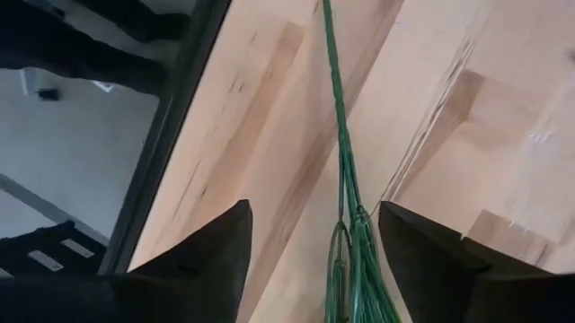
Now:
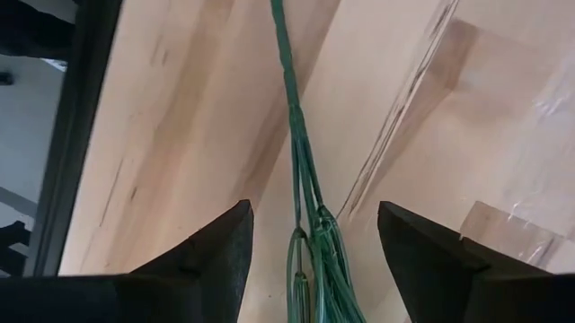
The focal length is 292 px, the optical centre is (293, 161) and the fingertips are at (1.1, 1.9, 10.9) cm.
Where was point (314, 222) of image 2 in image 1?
[354, 217]
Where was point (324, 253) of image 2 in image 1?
[361, 242]
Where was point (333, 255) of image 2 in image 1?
[367, 244]
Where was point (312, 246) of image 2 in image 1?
[351, 236]
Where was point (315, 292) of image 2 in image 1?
[351, 276]
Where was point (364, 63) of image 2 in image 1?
[396, 98]
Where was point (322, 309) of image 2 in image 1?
[357, 290]
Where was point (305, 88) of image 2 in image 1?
[349, 115]
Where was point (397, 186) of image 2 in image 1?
[419, 194]
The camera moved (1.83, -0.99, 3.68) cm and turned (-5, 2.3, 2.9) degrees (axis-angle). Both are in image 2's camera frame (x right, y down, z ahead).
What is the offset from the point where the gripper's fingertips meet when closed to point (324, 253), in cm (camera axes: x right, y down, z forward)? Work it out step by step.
Same point in image 1: (361, 242)
Lens distortion: small
Without the rotation = (361, 242) rotated by (5, -2.3, -2.9) degrees = (351, 211)
Parallax in y = 211 − 253 = -42 px
Pixels from centre = 211 − 161 = 50 px
Depth = (focal length × move down − pixels from centre × move ahead) ÷ parallax = (292 × (-0.99) − 50 × 3.68) ÷ (-42) = (-289.08 − 184) ÷ (-42) = -473.08 ÷ (-42) = 11.3 cm
Right of the camera = (x − centre x) × depth ÷ focal length = (324 − 293) × 11.3 ÷ 292 = 1.2 cm
Down from the camera = (y − centre y) × depth ÷ focal length = (253 − 161) × 11.3 ÷ 292 = 3.6 cm
From the fingertips = (right, down, depth) − fingertips = (1.2, 3.6, 11.3) − (1.1, 1.9, 10.9) = (0.1, 1.7, 0.4) cm
Between the fingers? maybe
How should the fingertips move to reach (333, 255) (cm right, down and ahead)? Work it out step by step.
Same point in image 1: (367, 244)
Lens distortion: small
Without the rotation = (367, 244) rotated by (5, -2.3, -2.9) degrees = (357, 213)
Parallax in y = 213 − 255 = -42 px
Pixels from centre = 213 − 161 = 52 px
Depth = (focal length × move down − pixels from centre × move ahead) ÷ parallax = (292 × (-0.99) − 52 × 3.68) ÷ (-42) = (-289.08 − 191.36) ÷ (-42) = -480.44 ÷ (-42) = 11.4 cm
Right of the camera = (x − centre x) × depth ÷ focal length = (333 − 293) × 11.4 ÷ 292 = 1.6 cm
Down from the camera = (y − centre y) × depth ÷ focal length = (255 − 161) × 11.4 ÷ 292 = 3.7 cm
From the fingertips = (right, down, depth) − fingertips = (1.6, 3.7, 11.4) − (1.1, 1.9, 10.9) = (0.5, 1.8, 0.5) cm
Between the fingers? no
